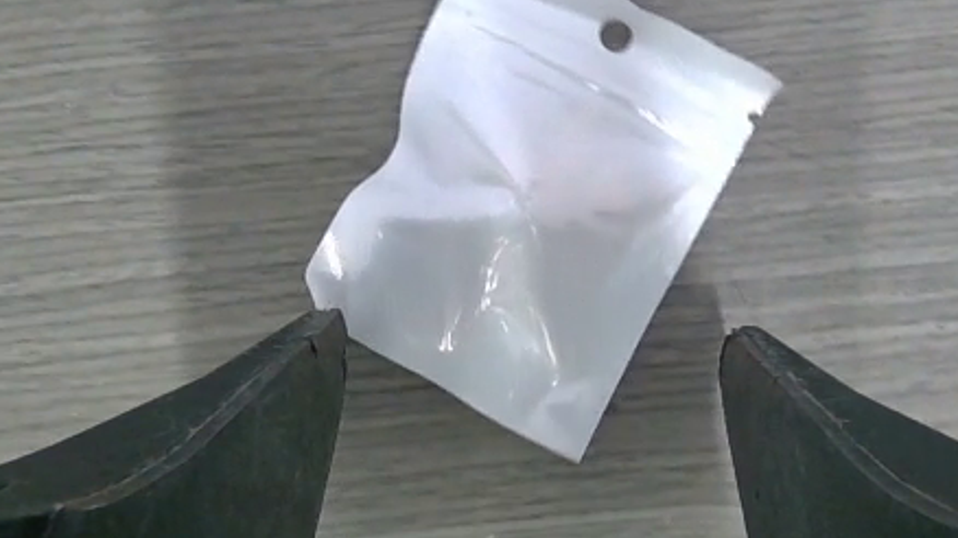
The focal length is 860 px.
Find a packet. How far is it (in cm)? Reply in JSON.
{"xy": [506, 259], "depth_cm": 14.9}
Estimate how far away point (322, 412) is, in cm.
13.7
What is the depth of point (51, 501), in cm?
6.9
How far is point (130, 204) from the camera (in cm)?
14.6
